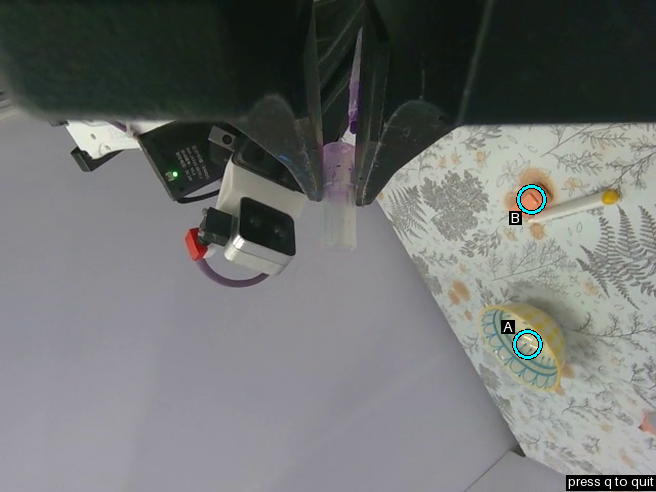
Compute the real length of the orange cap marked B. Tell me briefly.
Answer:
around 47 millimetres
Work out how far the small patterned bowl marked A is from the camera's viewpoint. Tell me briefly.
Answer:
542 millimetres, roughly.
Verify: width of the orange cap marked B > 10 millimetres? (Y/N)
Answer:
Y
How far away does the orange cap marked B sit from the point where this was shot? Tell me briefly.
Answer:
Looks like 411 millimetres.
